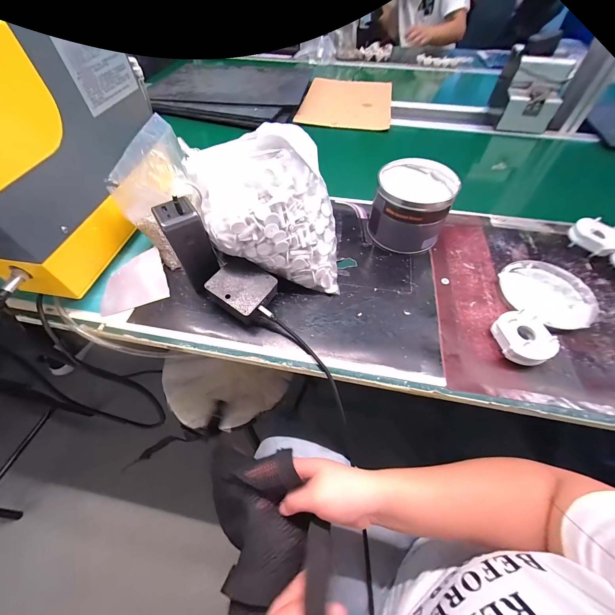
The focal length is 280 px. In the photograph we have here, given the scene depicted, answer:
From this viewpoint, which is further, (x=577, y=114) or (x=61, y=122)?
(x=577, y=114)

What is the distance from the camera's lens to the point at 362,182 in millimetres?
611

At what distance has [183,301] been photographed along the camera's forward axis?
0.428 metres

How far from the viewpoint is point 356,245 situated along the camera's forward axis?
501 millimetres

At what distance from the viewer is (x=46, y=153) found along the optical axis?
0.335 m

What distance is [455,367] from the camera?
1.194 feet

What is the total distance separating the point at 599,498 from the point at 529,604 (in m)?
0.110

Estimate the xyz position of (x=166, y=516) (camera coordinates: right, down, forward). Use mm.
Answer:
(-459, 680, 903)

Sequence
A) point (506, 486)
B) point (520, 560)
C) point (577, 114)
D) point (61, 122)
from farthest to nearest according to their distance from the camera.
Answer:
point (577, 114)
point (61, 122)
point (506, 486)
point (520, 560)

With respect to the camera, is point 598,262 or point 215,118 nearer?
point 598,262

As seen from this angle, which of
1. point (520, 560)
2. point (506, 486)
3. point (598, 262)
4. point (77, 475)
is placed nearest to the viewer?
point (520, 560)

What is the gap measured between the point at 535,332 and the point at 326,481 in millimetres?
329

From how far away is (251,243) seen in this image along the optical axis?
0.370 metres

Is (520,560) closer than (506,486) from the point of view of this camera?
Yes

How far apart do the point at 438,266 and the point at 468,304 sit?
0.274 feet

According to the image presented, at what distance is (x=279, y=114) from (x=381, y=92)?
0.377m

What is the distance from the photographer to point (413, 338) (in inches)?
15.34

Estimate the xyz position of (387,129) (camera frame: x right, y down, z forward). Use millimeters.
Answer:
(223, -496, 773)

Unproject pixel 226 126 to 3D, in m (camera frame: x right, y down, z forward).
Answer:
(-0.228, -0.510, 0.782)

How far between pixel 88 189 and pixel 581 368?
0.716 meters

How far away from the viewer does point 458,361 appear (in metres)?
0.368

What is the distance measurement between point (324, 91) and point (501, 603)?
1.175m

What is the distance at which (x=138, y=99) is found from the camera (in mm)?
461
